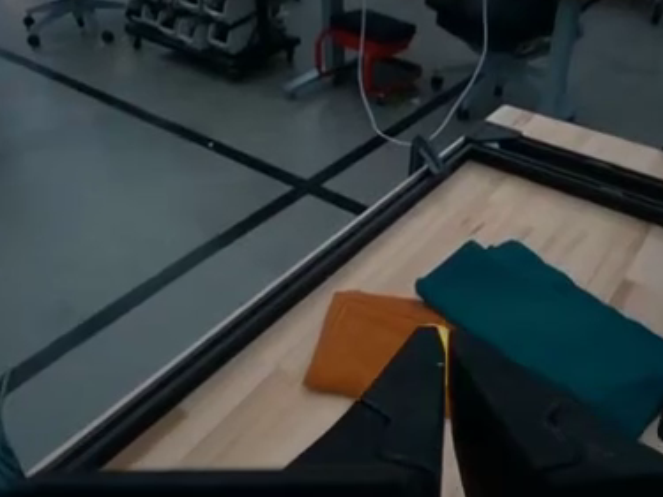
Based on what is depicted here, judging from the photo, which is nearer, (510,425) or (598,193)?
(510,425)

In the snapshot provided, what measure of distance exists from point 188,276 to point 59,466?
153.5cm

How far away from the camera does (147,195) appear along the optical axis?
234.2 centimetres

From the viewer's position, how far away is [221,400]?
484 millimetres

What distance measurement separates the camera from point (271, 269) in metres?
1.949

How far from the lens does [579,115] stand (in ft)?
9.160

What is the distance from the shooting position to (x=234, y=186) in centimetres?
236.8

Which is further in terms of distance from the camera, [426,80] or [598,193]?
[426,80]

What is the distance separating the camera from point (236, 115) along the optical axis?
288.4 centimetres

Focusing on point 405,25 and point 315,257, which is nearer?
point 315,257

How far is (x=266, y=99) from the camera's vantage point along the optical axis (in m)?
3.009

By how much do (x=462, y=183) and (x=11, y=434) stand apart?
4.411ft

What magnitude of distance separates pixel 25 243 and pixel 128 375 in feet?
2.631

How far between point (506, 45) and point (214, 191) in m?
1.455

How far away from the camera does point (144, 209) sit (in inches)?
89.11

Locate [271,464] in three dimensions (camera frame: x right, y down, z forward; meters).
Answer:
(-0.045, 0.163, 0.435)

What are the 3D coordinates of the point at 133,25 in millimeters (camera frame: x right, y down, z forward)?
(-1123, -1275, 3427)

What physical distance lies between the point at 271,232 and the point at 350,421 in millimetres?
2059

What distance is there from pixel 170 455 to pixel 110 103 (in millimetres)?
2899

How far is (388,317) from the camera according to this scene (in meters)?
0.529

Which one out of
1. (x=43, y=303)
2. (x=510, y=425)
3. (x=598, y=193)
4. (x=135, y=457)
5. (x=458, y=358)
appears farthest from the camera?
(x=43, y=303)

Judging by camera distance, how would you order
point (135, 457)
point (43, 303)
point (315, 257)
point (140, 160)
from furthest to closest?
point (140, 160), point (43, 303), point (315, 257), point (135, 457)

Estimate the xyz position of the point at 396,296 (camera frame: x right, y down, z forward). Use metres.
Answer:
(0.067, 0.048, 0.572)
